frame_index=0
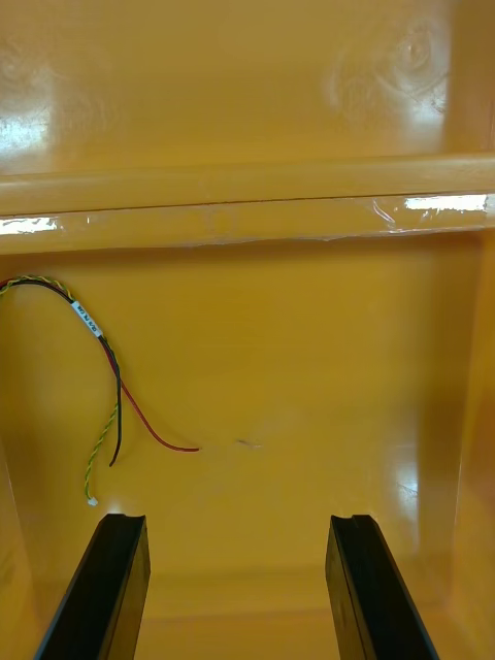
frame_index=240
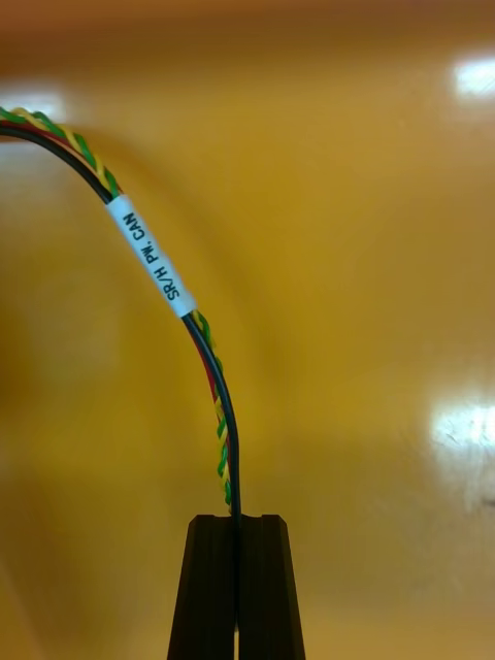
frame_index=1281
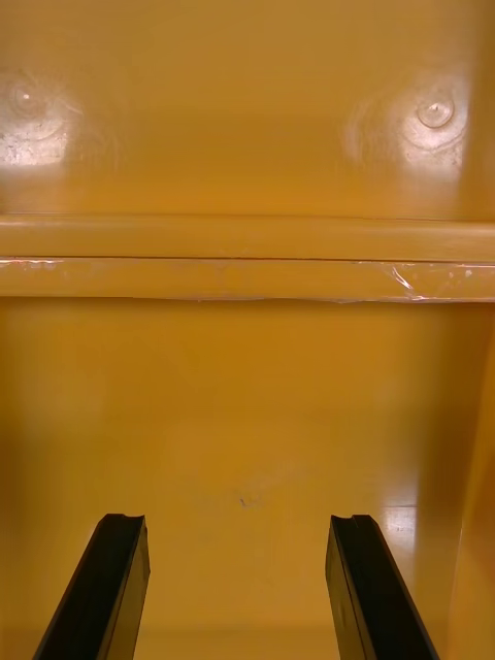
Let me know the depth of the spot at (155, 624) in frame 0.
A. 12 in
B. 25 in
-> A
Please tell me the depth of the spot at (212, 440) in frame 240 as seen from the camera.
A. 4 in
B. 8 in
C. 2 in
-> A
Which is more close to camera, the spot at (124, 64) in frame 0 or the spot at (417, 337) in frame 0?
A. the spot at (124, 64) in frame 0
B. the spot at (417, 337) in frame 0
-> A
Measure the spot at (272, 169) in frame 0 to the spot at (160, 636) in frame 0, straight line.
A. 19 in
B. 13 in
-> B
